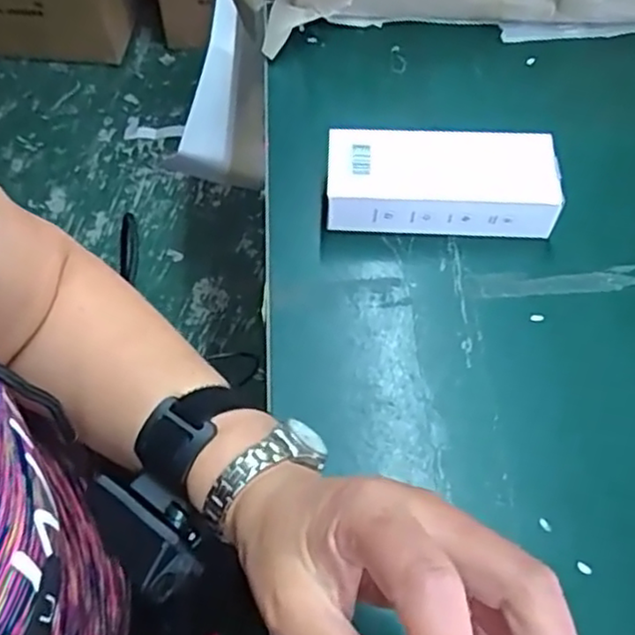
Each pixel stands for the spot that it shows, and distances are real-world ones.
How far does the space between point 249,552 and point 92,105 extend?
1.603 m

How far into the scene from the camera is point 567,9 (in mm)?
583

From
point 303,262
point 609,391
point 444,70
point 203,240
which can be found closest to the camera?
point 609,391

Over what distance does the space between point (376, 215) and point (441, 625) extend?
326 mm

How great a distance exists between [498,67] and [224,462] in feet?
1.453

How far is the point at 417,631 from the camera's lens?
192mm

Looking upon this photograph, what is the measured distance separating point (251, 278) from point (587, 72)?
911 mm

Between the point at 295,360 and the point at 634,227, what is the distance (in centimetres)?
27.0

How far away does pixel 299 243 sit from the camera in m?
0.484

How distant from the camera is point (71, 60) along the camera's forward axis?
1690 millimetres

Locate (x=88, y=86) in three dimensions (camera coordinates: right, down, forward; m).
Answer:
(-0.577, -0.581, 1.697)

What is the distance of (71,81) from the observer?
171.1 centimetres

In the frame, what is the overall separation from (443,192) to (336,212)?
0.075 metres

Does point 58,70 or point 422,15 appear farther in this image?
point 58,70

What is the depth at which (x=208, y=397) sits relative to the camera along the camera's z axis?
0.330 m

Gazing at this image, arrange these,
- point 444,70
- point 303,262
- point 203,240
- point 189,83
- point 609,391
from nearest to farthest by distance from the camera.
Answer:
point 609,391 < point 303,262 < point 444,70 < point 203,240 < point 189,83

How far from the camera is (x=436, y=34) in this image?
612 mm

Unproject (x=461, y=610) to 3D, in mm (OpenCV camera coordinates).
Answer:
(41, 84, 192)

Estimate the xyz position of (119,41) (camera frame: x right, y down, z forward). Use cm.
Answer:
(-48.8, -68.1, 165.7)

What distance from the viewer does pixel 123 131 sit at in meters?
1.611

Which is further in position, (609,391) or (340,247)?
(340,247)

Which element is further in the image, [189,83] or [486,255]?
[189,83]

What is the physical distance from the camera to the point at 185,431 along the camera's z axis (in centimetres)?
31.2
